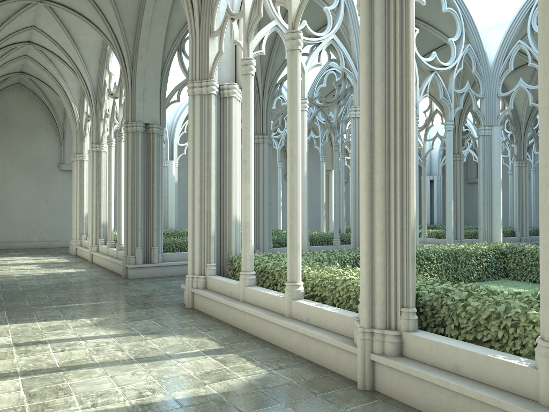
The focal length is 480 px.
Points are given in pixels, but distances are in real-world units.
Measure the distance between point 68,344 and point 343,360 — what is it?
358 centimetres

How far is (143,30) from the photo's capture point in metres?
12.1

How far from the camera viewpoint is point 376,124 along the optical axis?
461 centimetres

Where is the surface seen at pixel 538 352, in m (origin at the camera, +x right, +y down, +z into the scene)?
(1.87, 1.04, 3.37)

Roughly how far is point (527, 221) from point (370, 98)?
20096mm

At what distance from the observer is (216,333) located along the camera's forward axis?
6.68m

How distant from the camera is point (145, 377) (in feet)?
16.1

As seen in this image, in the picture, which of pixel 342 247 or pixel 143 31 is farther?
pixel 342 247

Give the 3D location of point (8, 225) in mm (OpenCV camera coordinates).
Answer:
(-12380, 910, 22113)

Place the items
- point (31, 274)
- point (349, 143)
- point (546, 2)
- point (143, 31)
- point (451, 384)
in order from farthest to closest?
point (349, 143) → point (31, 274) → point (143, 31) → point (451, 384) → point (546, 2)

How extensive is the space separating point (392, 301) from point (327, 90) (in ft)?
56.1

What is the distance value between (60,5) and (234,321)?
11041 millimetres

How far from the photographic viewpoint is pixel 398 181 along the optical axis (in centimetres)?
455

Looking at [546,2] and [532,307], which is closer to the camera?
[546,2]

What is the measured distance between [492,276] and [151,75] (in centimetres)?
1003

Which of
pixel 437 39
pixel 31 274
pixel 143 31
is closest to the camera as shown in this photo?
pixel 143 31

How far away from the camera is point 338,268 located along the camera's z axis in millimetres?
7023

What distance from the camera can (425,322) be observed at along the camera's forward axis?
4760 millimetres

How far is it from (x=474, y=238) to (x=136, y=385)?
18966 mm

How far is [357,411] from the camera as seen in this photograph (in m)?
4.07

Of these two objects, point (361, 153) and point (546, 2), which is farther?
point (361, 153)

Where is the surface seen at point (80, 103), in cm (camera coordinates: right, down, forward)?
(-782, -413, 1913)

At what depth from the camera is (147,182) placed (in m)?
12.7
